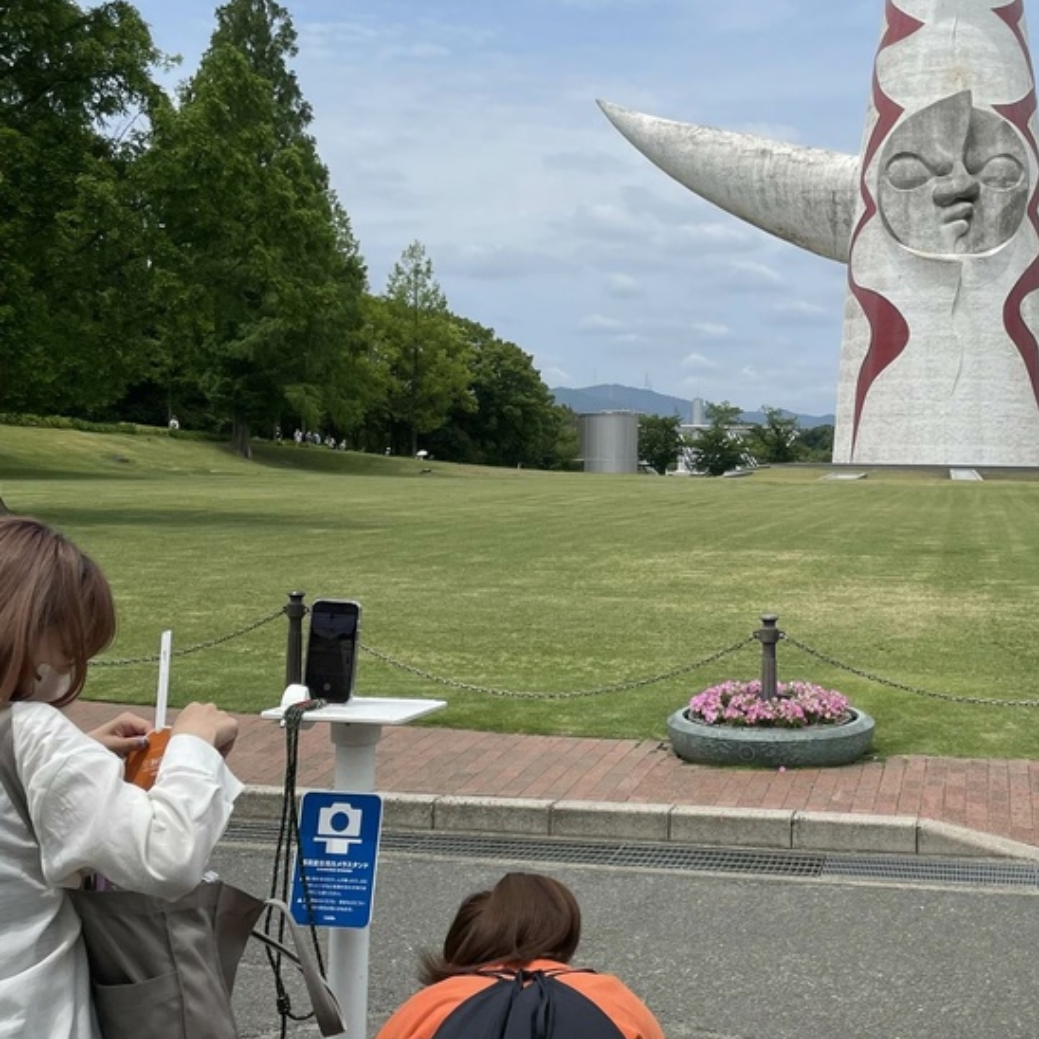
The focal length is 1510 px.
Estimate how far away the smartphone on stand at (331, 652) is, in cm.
291.2
